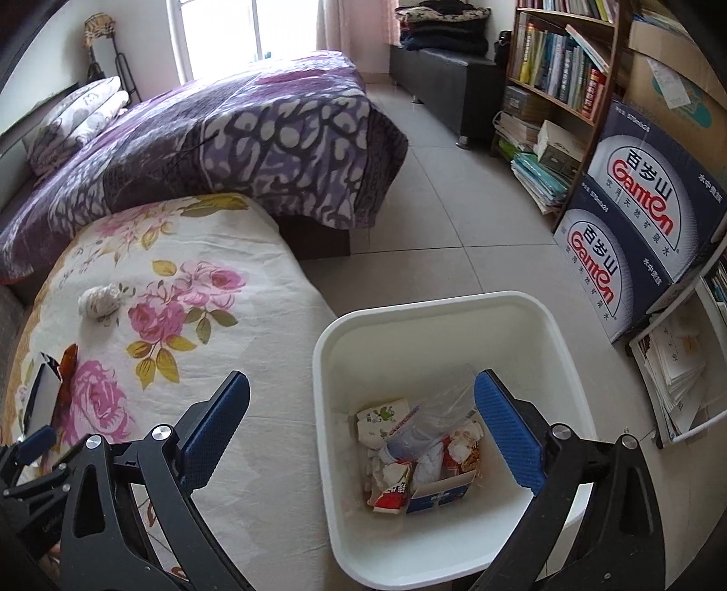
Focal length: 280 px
**Could you estimate how far the smooth white plastic bin seen at 432,314 is from the camera? Give it in cm.**
24.2 cm

**Could you estimate how far pixel 403,331 is from the camera? Give it in cm.**
25.1 cm

**Could you estimate how far pixel 497,361 is from the camera? Give it in cm.**
30.6 cm

**Could you estimate how far pixel 285,352 is from the camera? Give it in cm.**
22.0 cm

